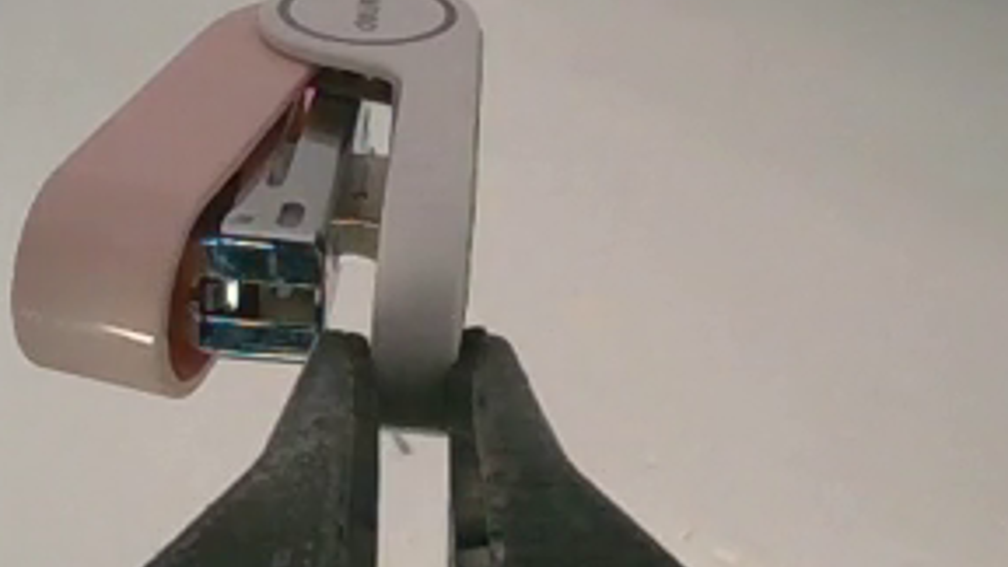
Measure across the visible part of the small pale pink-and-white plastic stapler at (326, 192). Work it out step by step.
True span ≈ 4.0 cm
Edge pixels: (68, 157), (471, 213)
Span in pixels = sqrt((471 - 68)^2 + (213 - 157)^2) = 407 px
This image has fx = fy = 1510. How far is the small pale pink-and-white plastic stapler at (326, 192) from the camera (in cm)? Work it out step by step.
Distance from the camera = focal length * true span / span in pixels = 1510 * 4.0 / 407 = 14.8 cm
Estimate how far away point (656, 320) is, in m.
0.247
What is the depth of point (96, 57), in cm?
32.7
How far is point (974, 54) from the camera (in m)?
0.218
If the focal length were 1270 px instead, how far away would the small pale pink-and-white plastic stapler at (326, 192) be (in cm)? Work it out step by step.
Distance from the camera = focal length * true span / span in pixels = 1270 * 4.0 / 407 = 12.5 cm
